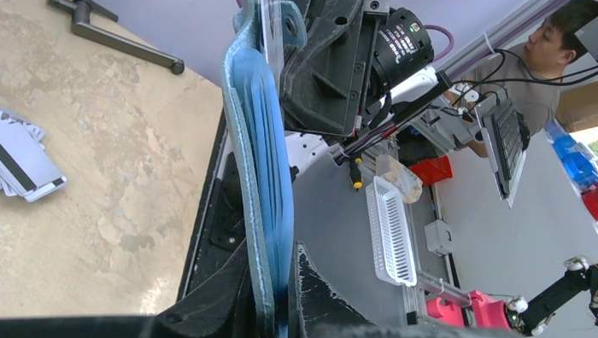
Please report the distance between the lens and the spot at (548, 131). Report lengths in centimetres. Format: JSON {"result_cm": 269.9}
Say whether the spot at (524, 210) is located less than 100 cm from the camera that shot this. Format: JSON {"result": false}
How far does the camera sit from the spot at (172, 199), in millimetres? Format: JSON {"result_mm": 582}
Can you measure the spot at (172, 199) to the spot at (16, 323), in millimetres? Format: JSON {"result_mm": 578}
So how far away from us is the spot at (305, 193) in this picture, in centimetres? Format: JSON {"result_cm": 79.0}
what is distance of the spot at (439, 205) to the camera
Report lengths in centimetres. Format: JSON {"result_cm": 303.5}
